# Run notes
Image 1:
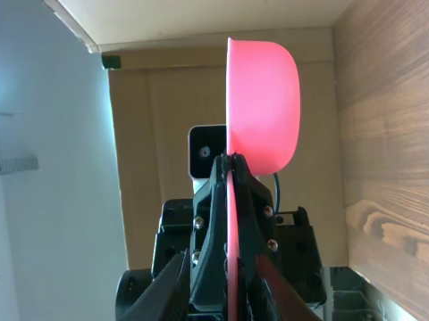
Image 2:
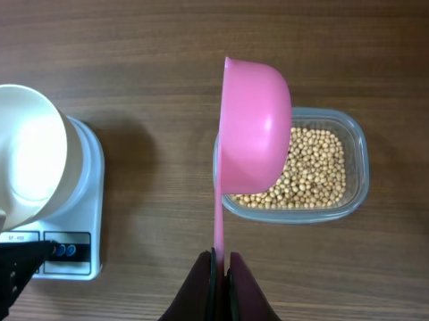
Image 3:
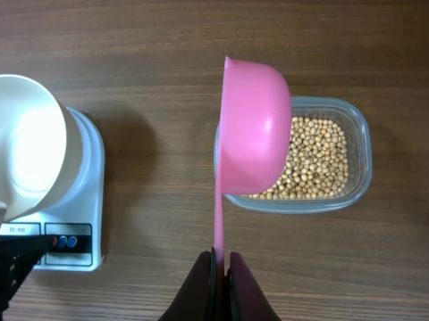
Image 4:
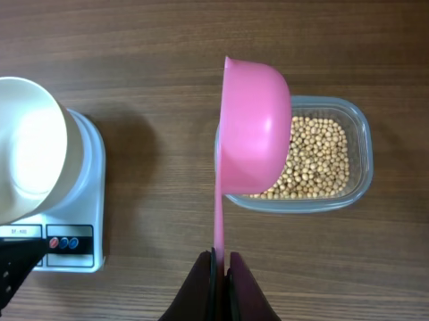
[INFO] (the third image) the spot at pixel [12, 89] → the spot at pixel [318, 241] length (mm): 409
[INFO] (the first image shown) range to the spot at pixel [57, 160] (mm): 2307
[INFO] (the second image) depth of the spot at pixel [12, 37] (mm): 477
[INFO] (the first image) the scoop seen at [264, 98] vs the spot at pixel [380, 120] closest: scoop seen at [264, 98]
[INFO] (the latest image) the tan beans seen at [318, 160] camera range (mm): 326
